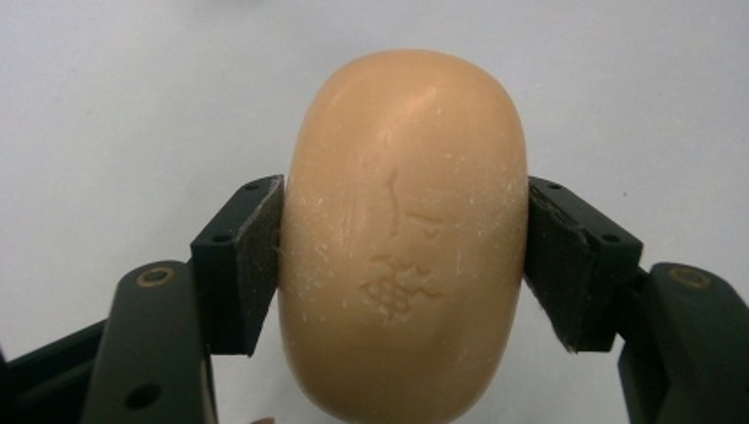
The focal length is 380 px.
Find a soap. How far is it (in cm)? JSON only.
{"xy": [403, 223], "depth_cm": 7.8}
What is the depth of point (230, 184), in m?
0.172
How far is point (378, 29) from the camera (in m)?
0.181
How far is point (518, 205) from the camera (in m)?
0.089
